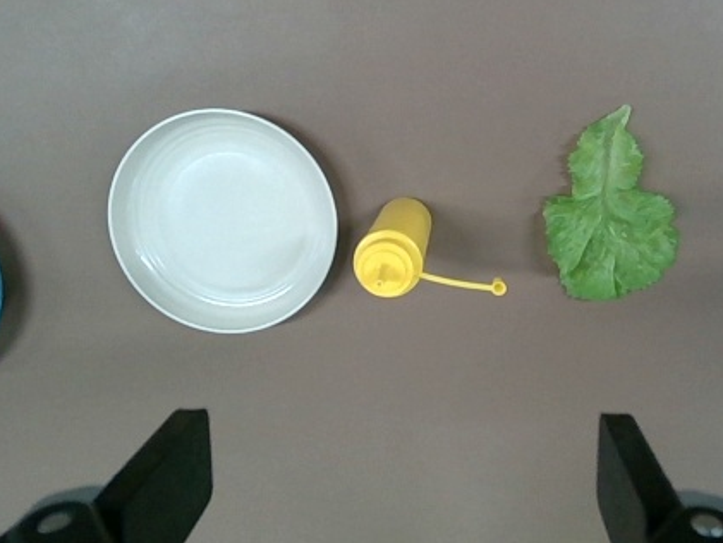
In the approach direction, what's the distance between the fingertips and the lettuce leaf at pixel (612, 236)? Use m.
0.412 m
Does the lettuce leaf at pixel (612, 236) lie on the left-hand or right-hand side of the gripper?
Right
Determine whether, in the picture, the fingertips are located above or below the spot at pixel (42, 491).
Above
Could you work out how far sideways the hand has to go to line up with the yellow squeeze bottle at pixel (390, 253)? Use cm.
2.9 cm left
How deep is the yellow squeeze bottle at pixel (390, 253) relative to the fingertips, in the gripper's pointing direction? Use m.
0.277 m
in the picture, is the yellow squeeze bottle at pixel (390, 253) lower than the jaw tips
No
